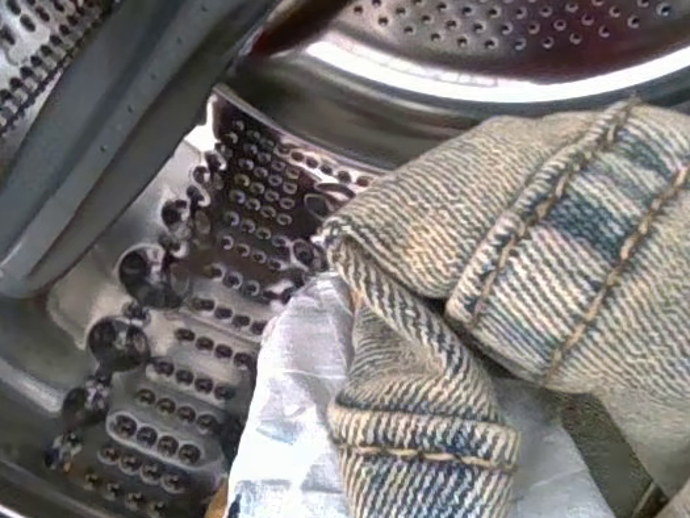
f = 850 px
Pixel (25,497) — depth? Round it.
=> About 25 cm
Pixel (117,255) — depth? Round it.
=> About 47 cm
Pixel (356,80) — depth? Round it.
=> About 63 cm
Pixel (640,55) — depth? Round it.
=> About 60 cm
Pixel (297,21) — depth? Round it.
=> About 62 cm
Pixel (138,272) — depth? Round it.
=> About 47 cm
Please tell me the depth of pixel (467,1) as seen from the camera. Round it.
=> About 61 cm
Using depth, how far is pixel (25,497) from pixel (640,55)? Round it.
=> About 50 cm
